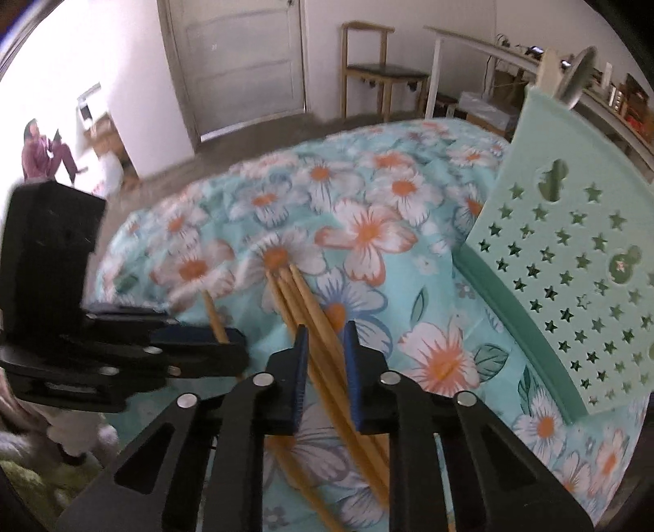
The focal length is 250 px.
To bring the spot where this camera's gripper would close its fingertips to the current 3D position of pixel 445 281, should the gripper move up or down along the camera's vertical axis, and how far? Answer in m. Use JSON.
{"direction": "up", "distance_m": 0.029}

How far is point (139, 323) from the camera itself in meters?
0.125

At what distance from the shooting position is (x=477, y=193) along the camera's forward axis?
0.660 ft

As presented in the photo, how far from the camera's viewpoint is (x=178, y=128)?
109.8cm

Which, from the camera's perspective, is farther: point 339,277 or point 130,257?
point 130,257

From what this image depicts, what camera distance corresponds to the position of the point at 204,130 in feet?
4.496

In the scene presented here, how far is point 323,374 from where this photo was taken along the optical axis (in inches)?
4.99

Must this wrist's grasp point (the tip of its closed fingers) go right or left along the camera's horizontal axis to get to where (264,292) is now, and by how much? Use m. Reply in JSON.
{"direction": "left", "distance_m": 0.040}

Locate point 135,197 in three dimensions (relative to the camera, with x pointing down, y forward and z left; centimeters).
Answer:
(-42.1, 109.8, 108.0)

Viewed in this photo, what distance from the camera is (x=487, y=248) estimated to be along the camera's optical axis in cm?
14.5

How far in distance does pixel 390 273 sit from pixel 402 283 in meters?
0.012

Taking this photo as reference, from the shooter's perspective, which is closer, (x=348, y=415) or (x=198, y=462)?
(x=198, y=462)

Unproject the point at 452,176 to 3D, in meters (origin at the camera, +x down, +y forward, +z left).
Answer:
(-0.092, 0.213, -0.127)

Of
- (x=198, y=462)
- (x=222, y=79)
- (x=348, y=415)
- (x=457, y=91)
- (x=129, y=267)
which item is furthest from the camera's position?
(x=457, y=91)

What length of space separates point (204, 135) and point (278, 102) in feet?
1.822

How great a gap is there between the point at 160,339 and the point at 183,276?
6.9 centimetres

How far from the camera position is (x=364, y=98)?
1402 millimetres

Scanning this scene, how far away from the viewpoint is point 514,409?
10.7 cm

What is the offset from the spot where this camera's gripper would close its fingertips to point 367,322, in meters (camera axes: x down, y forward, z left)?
(-0.006, 0.017, -0.025)

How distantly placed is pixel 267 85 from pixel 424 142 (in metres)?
1.576

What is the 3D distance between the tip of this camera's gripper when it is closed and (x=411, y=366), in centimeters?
5.2

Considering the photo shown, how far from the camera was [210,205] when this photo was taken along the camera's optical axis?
0.212m

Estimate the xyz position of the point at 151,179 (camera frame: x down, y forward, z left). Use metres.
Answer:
(-0.556, 1.191, 1.052)

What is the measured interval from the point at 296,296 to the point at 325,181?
0.350 ft

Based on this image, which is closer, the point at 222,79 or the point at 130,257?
the point at 130,257

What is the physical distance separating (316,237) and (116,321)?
0.152m

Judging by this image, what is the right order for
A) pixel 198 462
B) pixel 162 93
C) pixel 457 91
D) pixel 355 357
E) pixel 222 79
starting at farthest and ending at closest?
pixel 457 91 > pixel 222 79 > pixel 162 93 > pixel 355 357 > pixel 198 462
